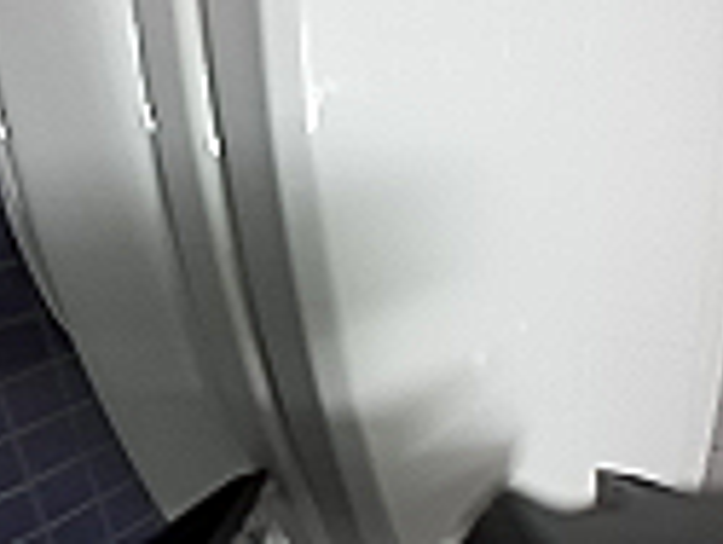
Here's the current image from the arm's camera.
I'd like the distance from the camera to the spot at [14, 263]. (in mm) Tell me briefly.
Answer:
Approximately 451 mm.
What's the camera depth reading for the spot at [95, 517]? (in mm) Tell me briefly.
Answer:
Maybe 513 mm.
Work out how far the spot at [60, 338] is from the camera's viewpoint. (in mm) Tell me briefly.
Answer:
Depth: 483 mm.
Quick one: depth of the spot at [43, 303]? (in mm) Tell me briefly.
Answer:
470 mm, roughly.
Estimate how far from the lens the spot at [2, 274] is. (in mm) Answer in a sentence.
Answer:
It's 444 mm away.
